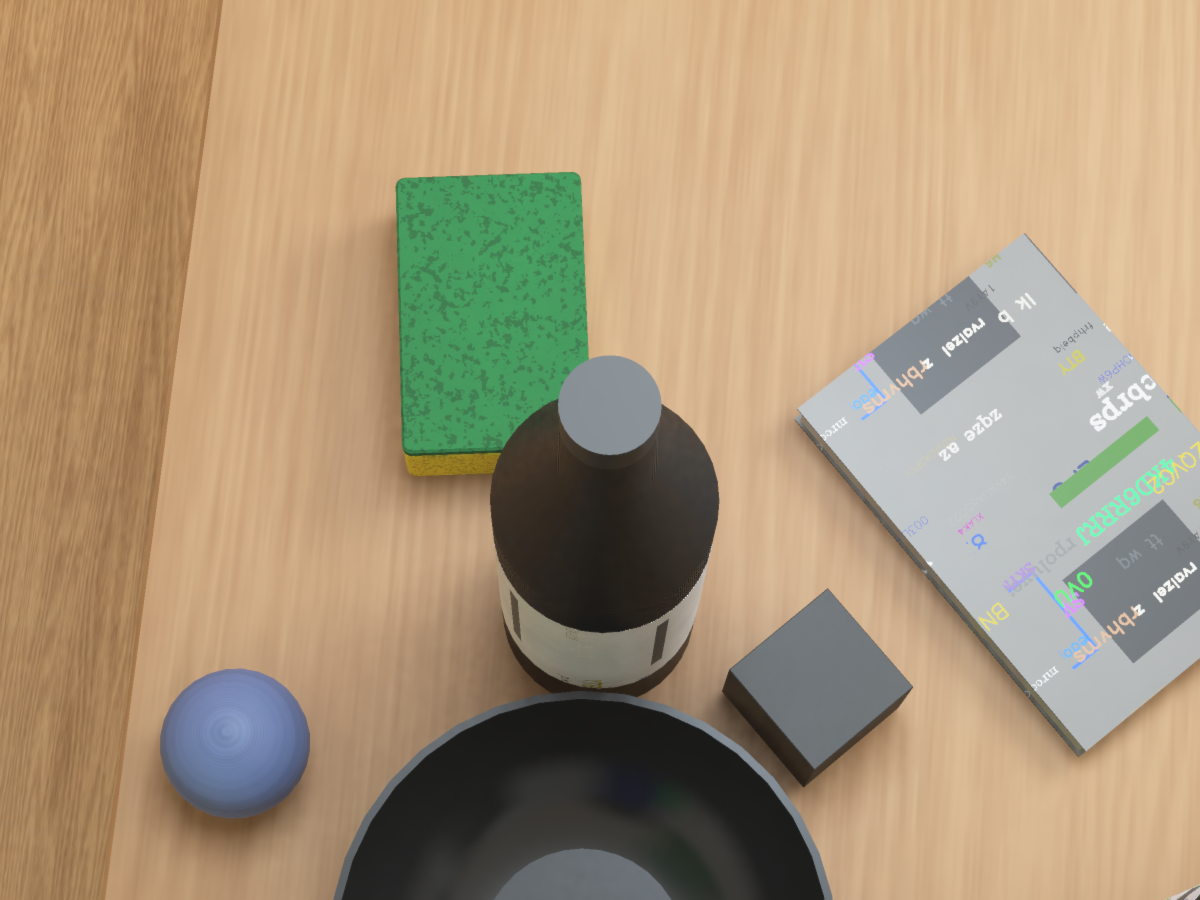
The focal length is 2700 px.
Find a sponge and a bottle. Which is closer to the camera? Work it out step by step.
Sponge: at (485, 310), depth ~ 106.5 cm
Bottle: at (602, 533), depth ~ 85.1 cm
Comparison: 85.1 < 106.5
Closer to the camera: bottle
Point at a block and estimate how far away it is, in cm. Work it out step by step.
Pixel: (815, 687)
Opposite edges: (759, 734), (871, 639)
Span in pixels = sqrt((871 - 759)**2 + (734 - 639)**2) = 147 px
Real span ~ 5.9 cm
Distance from the camera = focal length * real span / span in pixels = 2700 * 5.9 / 147 = 108.4 cm
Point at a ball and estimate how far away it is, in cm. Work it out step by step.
Pixel: (235, 743)
Opposite edges: (160, 743), (309, 743)
Span in pixels = 309 - 160 = 149 px
Real span ~ 5.6 cm
Distance from the camera = focal length * real span / span in pixels = 2700 * 5.6 / 149 = 101.5 cm
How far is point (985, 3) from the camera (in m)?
1.143
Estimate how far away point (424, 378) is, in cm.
105.7
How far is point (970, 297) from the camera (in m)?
1.092
